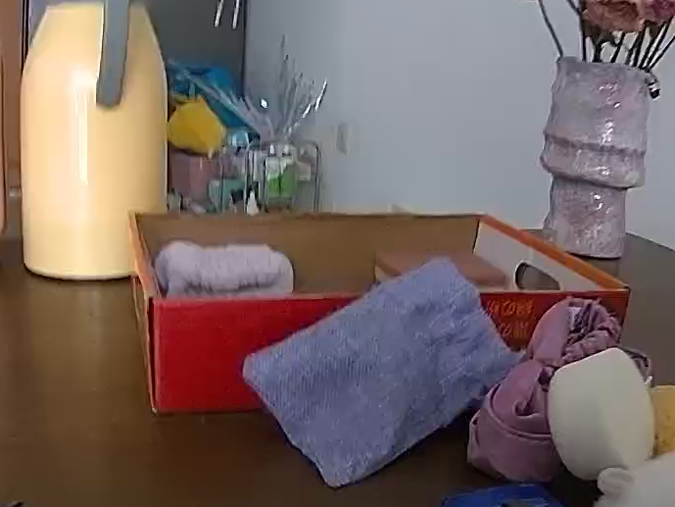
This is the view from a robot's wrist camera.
**Which one's further back, the box near (195, 340) or the yellow jug near (91, 102)?**
I think the yellow jug.

**Looking at the picture, what's the actual width of the lilac towel near (385, 372)? [cm]**
It measures about 8.2 cm.

**need distance the lilac towel near (385, 372) to the box near (195, 340)
[cm]**
I'd say 10.6 cm.

